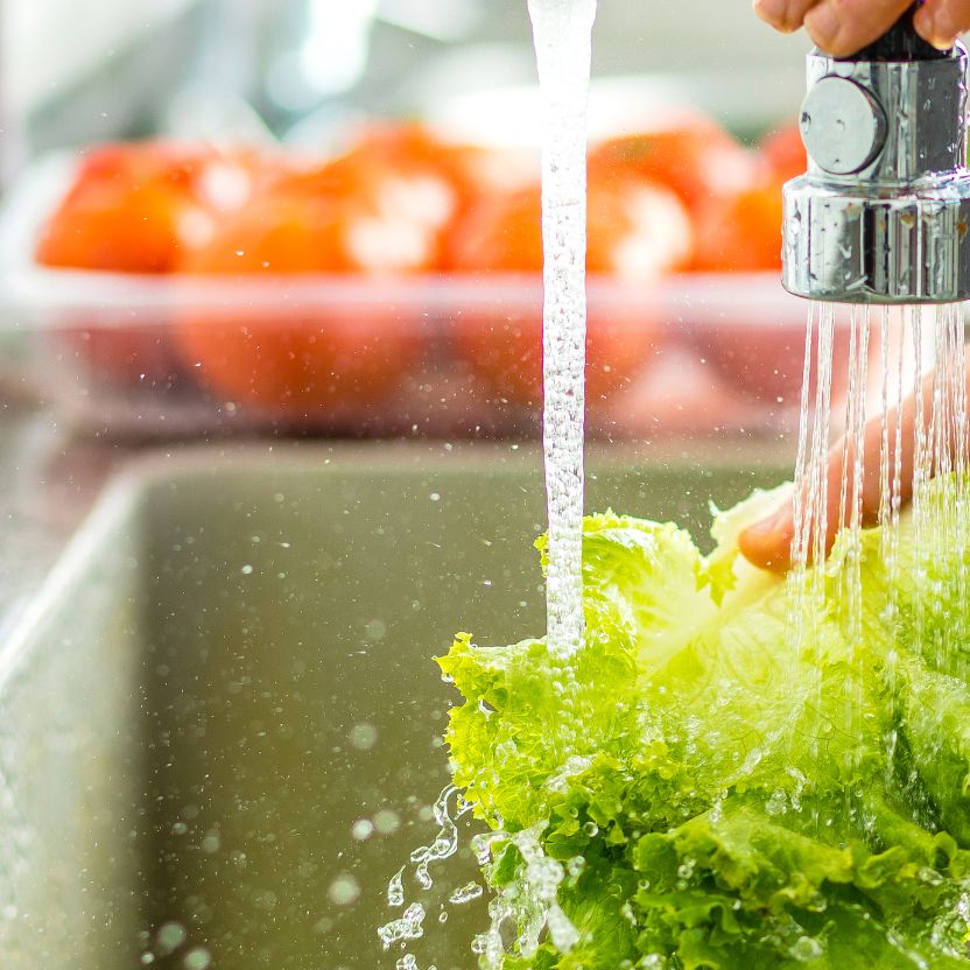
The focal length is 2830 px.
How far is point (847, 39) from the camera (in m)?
0.622
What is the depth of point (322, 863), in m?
0.827
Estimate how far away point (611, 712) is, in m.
0.700
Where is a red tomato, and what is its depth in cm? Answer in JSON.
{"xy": [324, 331], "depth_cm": 90.2}
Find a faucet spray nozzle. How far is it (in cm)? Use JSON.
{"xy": [886, 180], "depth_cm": 63.3}
